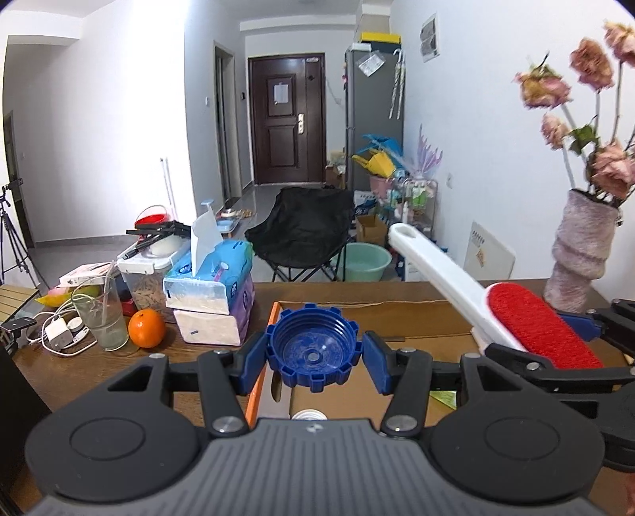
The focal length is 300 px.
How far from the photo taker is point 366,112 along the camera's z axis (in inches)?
102.22

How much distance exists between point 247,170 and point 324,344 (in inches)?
179.34

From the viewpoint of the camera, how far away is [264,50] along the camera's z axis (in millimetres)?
3579

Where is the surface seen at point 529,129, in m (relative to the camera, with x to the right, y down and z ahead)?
(0.836, -0.528, 0.847)

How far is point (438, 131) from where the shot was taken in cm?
179.2

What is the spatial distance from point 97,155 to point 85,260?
1082mm

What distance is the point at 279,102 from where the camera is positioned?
4037 millimetres

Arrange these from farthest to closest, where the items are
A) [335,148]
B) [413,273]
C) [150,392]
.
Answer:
[335,148] > [413,273] > [150,392]

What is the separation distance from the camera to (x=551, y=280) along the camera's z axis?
1.605ft

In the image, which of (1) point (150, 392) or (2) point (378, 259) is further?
(2) point (378, 259)

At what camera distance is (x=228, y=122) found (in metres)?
3.481

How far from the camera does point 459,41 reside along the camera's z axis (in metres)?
1.203

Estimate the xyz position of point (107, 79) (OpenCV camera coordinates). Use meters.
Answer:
(-2.034, -1.809, 1.921)

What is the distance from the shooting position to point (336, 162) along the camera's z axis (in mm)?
4225

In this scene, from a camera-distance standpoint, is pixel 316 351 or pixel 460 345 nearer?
pixel 316 351

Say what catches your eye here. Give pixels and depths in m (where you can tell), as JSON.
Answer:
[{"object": "brown wooden table", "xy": [99, 369], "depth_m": 0.358}, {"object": "blue ridged bottle cap", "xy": [312, 350], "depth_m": 0.161}, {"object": "black folding chair", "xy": [302, 234], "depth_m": 1.695}, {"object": "drinking glass", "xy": [101, 318]}, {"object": "dark door", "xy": [287, 119], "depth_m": 4.170}, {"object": "open cardboard box", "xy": [397, 314], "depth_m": 0.417}]

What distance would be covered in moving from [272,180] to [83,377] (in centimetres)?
458.4

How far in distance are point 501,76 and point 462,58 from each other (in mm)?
459
